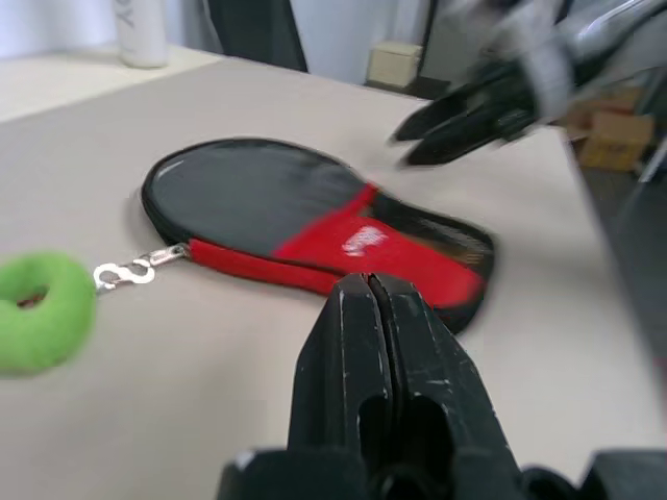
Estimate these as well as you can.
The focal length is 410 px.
The difference in camera distance, pixel (231,152) minus pixel (467,76), is 8 centimetres.
Pixel (530,74) lies at a distance from the case at (312,228) of about 18 centimetres.
The estimated distance from pixel (433,375) to pixel (576,191) is 47 centimetres.
The z-distance from the camera to the case at (312,228) is 30 centimetres.
Measured from the camera, pixel (396,219) is 33 centimetres away.
The camera is separated from pixel (530,74) by 27 centimetres.
Of the pair pixel (433,375) and pixel (641,351), the one farther out is pixel (641,351).
